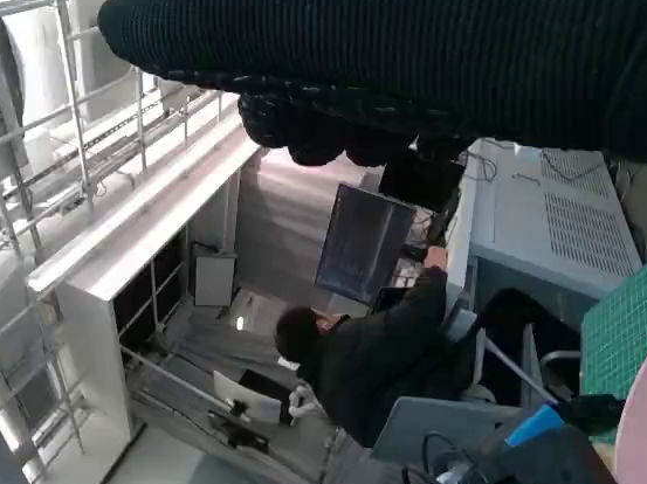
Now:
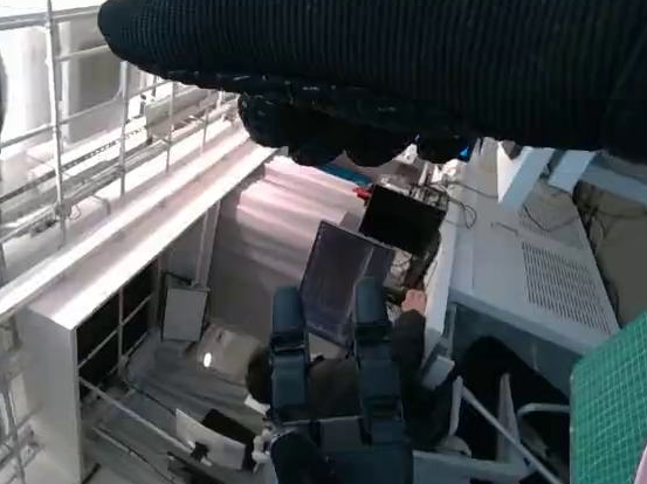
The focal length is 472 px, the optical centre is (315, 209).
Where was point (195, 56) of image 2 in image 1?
on the gripper
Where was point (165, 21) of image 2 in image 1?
on the gripper
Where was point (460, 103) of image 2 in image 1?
on the gripper
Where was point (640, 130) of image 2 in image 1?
on the gripper
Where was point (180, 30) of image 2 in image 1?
on the gripper
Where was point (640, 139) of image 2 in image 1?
on the gripper
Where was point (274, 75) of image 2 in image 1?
on the gripper
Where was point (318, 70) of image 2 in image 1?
on the gripper
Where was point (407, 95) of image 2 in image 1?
on the gripper
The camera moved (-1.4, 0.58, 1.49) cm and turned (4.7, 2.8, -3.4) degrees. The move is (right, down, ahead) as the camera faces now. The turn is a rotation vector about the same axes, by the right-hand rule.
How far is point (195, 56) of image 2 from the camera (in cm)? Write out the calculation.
In image 1: it moves with the camera, so can't triangulate
Depth by eye ≈ 7.8 cm
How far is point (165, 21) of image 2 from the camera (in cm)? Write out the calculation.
In image 1: it moves with the camera, so can't triangulate
Depth by eye ≈ 7.7 cm
